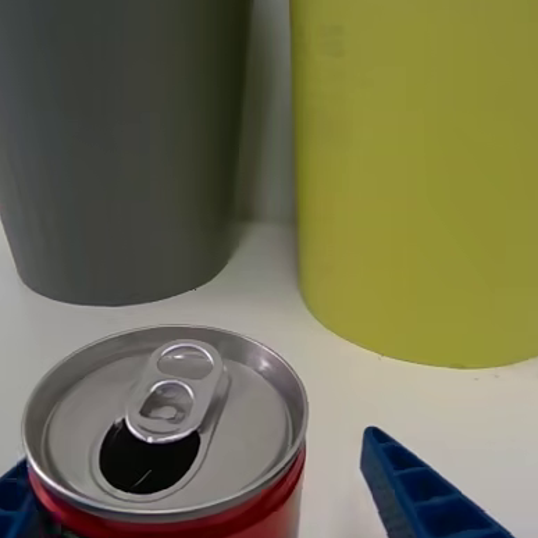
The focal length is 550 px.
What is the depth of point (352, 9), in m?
0.224
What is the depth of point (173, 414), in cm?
10.1
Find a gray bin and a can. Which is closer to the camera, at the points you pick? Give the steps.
Gray bin: at (98, 46), depth ≈ 26.4 cm
Can: at (168, 501), depth ≈ 8.3 cm
Depths: 8.3 < 26.4
Closer: can
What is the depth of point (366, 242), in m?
0.271
